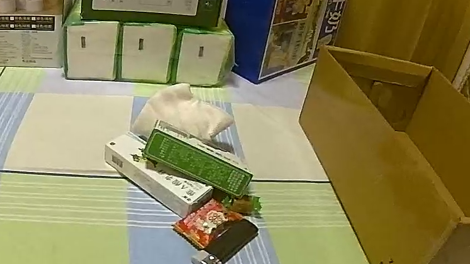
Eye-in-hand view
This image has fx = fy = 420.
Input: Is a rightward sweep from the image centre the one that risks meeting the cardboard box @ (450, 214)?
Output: Yes.
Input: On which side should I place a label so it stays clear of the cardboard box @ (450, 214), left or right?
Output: Left.
